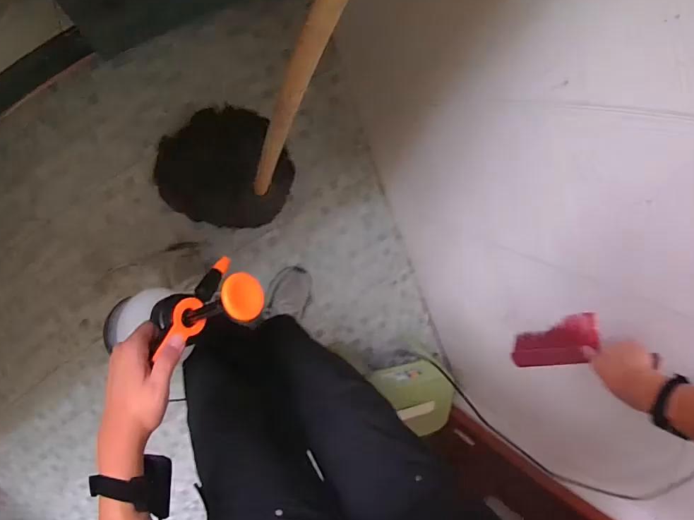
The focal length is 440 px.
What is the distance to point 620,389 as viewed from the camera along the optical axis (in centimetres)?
50.9

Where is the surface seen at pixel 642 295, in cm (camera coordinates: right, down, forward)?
(42.5, 5.5, 52.4)

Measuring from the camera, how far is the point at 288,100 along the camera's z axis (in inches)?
19.72

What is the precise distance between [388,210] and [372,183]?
8.3 centimetres

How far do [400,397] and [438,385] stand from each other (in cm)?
10.2

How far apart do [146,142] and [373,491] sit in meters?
0.785

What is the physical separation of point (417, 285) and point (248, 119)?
0.672m

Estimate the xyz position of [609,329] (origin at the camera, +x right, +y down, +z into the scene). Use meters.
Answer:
(0.431, 0.119, 0.619)

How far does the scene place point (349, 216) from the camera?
1.115 meters

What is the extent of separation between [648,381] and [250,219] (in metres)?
0.821

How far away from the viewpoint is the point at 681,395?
1.211ft

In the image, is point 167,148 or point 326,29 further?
point 167,148

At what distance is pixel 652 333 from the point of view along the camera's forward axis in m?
0.536

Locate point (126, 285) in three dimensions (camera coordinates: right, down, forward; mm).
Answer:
(-503, 56, 885)

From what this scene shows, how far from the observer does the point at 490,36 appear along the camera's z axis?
0.554 m

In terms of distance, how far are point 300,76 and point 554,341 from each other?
24.49 inches

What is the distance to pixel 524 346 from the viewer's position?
0.791m

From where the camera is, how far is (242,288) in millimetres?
382

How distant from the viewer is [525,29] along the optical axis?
0.489m
